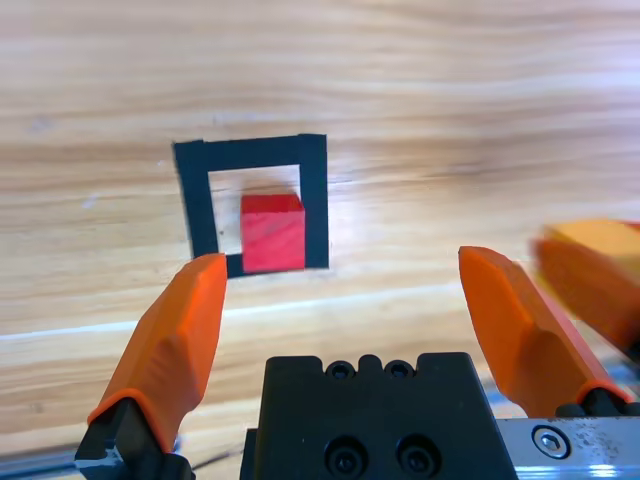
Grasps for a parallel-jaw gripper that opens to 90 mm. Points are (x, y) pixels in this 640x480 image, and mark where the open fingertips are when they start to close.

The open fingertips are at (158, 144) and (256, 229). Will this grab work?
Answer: No

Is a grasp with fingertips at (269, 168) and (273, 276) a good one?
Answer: Yes

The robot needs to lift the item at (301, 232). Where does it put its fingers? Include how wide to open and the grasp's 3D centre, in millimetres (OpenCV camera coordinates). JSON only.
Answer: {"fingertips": [[227, 228], [314, 223]], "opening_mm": 60, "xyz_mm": [-33, -12, 275]}

